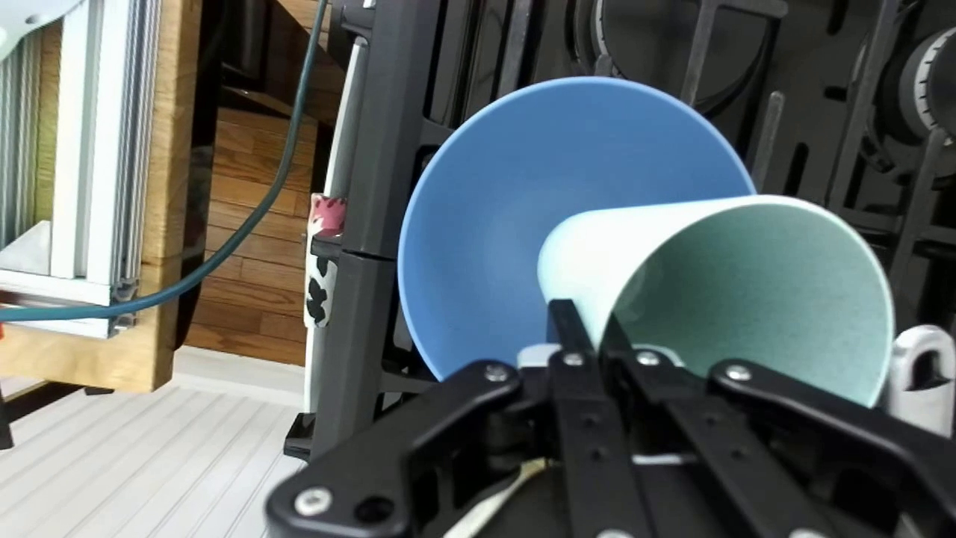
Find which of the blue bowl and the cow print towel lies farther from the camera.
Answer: the cow print towel
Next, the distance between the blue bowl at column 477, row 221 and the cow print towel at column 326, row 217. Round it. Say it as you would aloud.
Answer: eight inches
